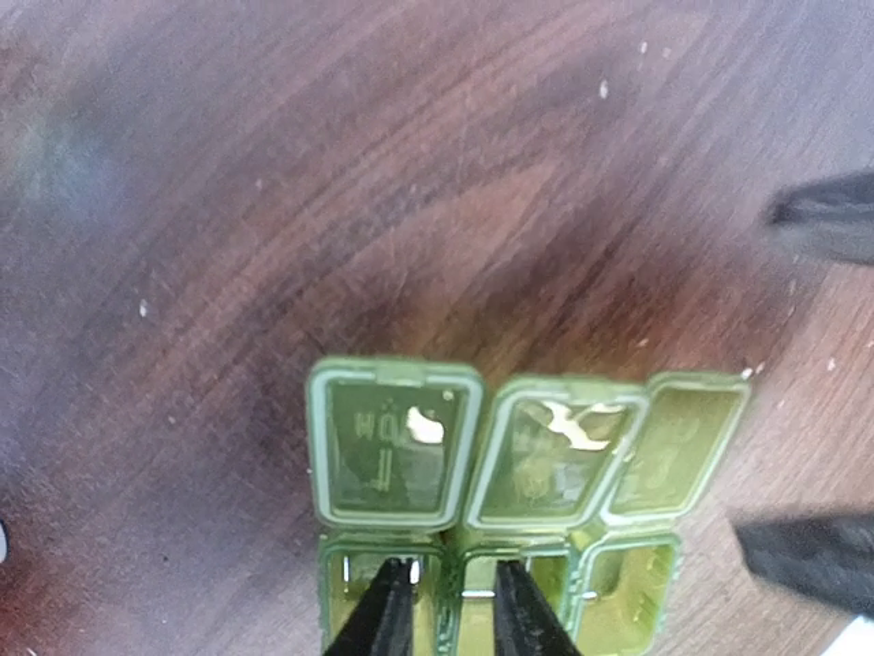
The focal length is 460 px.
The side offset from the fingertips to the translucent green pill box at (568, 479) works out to 2.2 cm right.
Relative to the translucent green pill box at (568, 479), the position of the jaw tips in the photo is lower.
